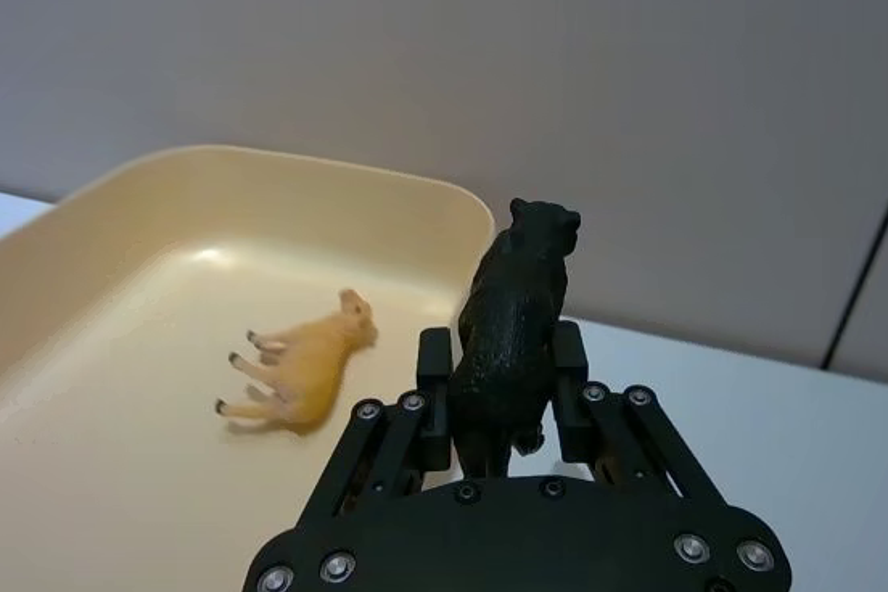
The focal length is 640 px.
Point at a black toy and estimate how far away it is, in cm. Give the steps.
Pixel: (513, 317)
Opposite edges: (457, 332), (552, 346)
Span in pixels = sqrt((552 - 457)^2 + (346 - 332)^2) = 96 px
Real span: about 2.5 cm
Depth = focal length * real span / span in pixels = 640 * 2.5 / 96 = 16.7 cm
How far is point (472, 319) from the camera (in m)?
0.16
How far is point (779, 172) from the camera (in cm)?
31.8
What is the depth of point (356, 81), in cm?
36.7
